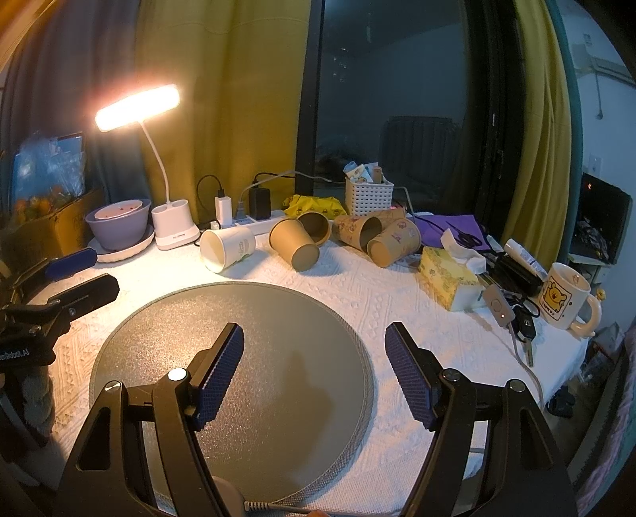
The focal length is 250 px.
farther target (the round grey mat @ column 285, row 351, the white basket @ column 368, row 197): white basket
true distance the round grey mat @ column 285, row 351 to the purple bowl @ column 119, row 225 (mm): 396
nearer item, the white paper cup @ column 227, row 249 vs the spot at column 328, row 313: spot at column 328, row 313
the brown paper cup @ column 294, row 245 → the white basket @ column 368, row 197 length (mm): 237
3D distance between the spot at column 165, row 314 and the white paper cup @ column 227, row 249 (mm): 136
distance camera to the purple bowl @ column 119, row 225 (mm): 357
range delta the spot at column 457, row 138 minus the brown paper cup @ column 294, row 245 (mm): 484
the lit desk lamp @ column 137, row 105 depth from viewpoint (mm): 252
